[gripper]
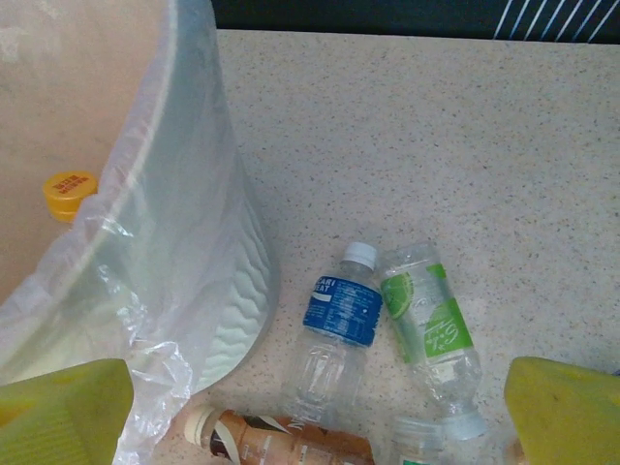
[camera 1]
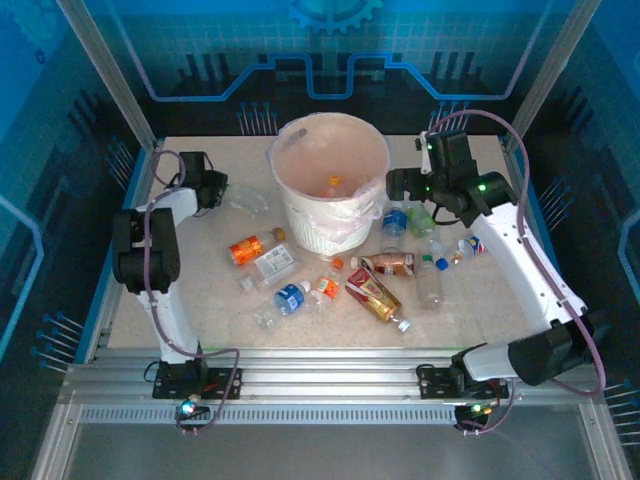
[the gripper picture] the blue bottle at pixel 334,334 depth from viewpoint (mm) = 311
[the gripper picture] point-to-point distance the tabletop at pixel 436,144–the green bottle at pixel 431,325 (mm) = 217
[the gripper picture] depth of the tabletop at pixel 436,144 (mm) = 428
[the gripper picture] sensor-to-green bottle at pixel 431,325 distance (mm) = 308
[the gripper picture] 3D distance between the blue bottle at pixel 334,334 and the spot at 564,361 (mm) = 216
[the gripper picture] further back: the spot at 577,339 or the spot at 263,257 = spot at 577,339
